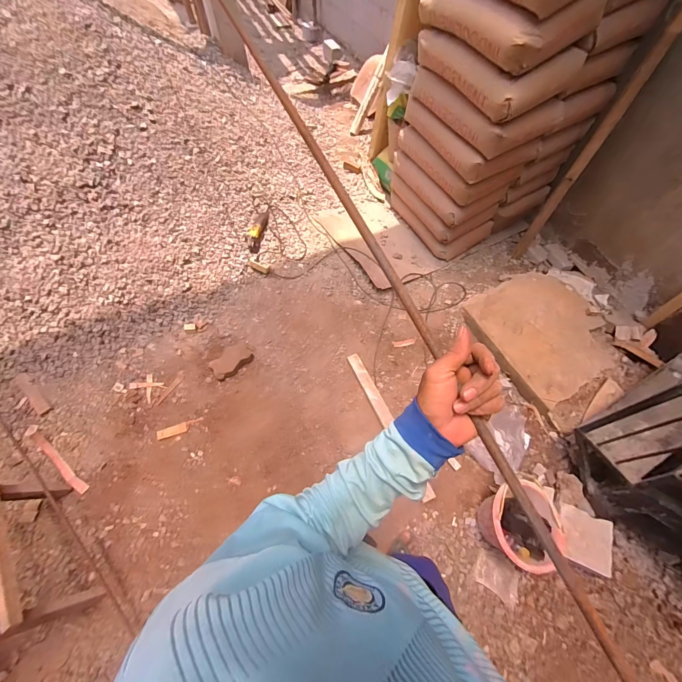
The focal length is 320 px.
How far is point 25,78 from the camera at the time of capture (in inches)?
67.46

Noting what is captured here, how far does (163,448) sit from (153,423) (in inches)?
5.87

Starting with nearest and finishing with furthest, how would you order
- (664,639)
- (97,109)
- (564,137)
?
1. (664,639)
2. (564,137)
3. (97,109)

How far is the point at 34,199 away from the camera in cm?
178.0

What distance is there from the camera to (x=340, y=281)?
2023 mm

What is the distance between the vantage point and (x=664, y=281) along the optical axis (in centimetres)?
162.4

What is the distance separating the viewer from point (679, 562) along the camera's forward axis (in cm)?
118.5

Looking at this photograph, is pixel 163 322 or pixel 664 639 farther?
pixel 163 322

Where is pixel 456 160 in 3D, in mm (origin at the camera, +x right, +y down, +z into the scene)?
(575, -898, 1599)

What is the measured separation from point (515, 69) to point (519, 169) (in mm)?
600

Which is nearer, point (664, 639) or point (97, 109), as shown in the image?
point (664, 639)

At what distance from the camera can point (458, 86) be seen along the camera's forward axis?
1386 mm

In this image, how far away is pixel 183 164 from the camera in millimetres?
1985

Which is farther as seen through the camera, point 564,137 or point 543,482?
point 564,137

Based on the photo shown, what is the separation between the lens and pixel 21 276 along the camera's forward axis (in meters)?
1.747

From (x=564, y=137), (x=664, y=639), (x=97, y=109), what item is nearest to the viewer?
(x=664, y=639)

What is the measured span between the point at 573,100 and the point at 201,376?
2.149 meters

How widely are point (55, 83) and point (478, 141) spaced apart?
2.239 metres

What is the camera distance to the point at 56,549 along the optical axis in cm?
123.7

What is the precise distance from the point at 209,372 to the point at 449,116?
172.5cm

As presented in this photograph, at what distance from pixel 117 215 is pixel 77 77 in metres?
0.725

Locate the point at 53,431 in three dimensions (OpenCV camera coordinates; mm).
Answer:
(-1353, 423, 1509)

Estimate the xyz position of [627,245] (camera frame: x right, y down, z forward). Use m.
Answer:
(1.541, -0.515, 1.729)
